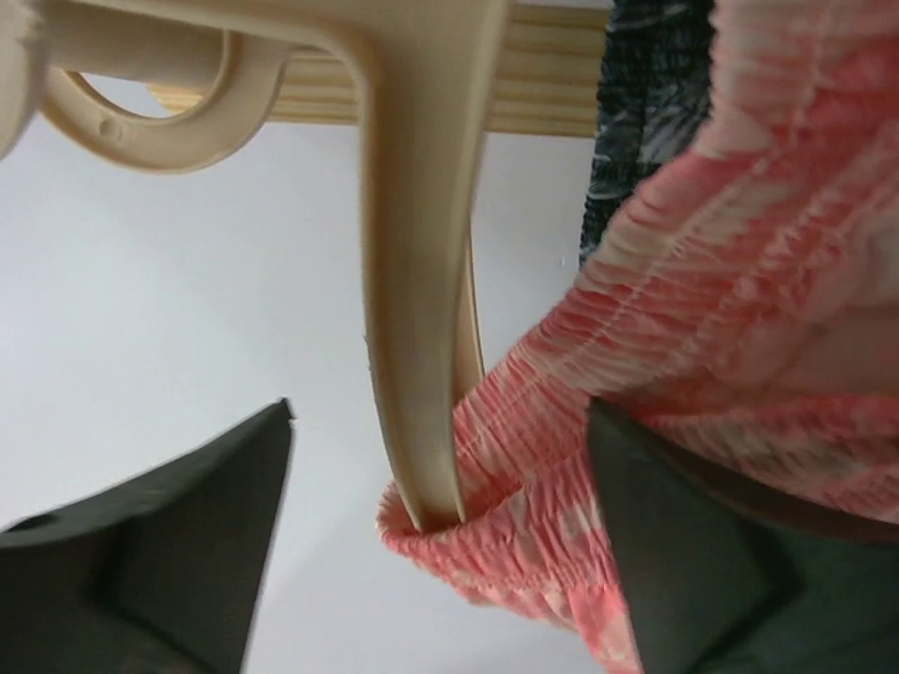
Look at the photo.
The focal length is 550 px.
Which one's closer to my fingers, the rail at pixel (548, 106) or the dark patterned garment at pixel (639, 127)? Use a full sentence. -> Between the dark patterned garment at pixel (639, 127) and the rail at pixel (548, 106), the end-of-arm tool is nearest to the dark patterned garment.
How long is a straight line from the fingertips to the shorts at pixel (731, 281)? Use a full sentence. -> From the end effector fingertips to the shorts at pixel (731, 281) it is 3.1 in.
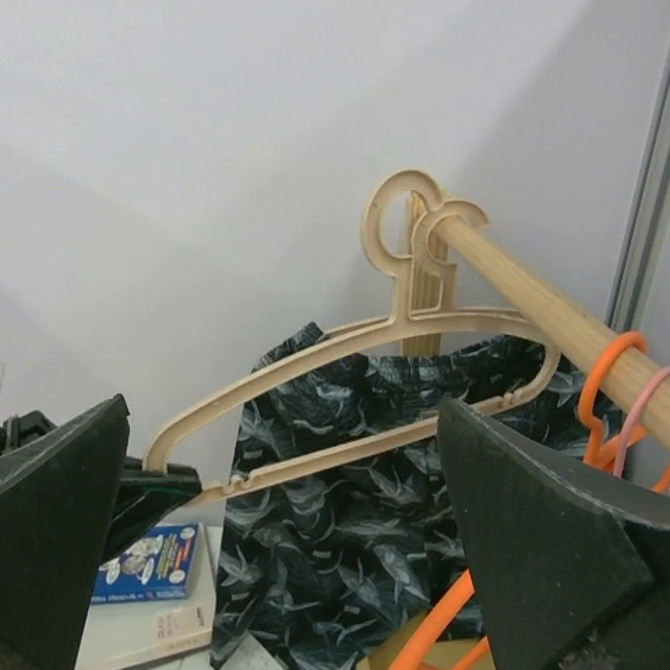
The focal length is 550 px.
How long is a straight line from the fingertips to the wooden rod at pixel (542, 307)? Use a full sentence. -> From the end effector fingertips to the wooden rod at pixel (542, 307) it is 10.8 in.
